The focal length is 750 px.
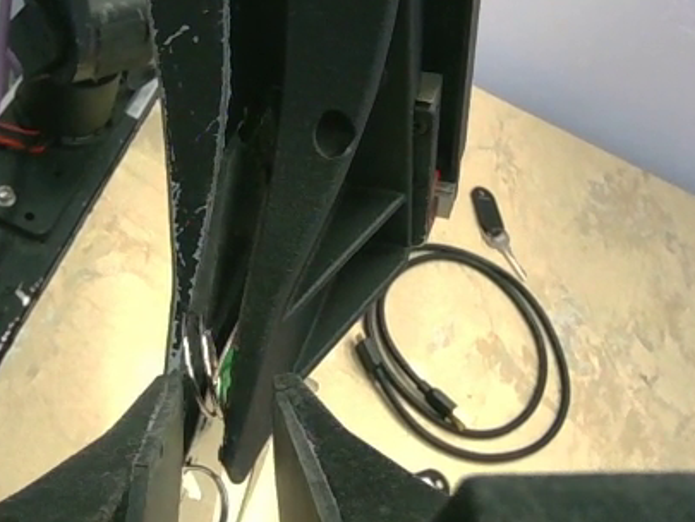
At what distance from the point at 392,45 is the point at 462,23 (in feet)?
0.076

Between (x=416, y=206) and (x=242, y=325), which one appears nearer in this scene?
(x=242, y=325)

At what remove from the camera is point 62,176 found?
47.3cm

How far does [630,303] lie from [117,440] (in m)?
0.608

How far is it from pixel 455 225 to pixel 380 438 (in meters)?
0.201

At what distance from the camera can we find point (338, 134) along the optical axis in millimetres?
151

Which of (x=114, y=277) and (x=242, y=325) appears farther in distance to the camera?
(x=114, y=277)

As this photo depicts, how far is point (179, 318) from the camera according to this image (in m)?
0.162

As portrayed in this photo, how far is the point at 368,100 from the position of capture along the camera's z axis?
14.6cm

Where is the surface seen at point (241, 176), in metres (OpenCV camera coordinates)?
(-0.024, -0.019, 0.162)

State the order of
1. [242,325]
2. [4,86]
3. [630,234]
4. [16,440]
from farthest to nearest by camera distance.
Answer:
1. [630,234]
2. [4,86]
3. [16,440]
4. [242,325]

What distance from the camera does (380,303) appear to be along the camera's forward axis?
0.532m

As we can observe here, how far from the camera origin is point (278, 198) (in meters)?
0.154

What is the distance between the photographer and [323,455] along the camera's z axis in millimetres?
97

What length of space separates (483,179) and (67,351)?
383 millimetres

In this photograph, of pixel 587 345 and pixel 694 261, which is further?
pixel 694 261

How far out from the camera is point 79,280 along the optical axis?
0.449 metres

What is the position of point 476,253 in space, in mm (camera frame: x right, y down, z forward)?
(98, -7, 605)

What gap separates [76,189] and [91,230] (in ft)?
0.101

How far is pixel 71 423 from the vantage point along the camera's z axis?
0.402m

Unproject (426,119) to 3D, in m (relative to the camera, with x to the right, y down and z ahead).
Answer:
(0.018, -0.033, 0.175)

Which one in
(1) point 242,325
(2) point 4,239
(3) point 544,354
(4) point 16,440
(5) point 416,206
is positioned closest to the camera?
(1) point 242,325

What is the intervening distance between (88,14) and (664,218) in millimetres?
563
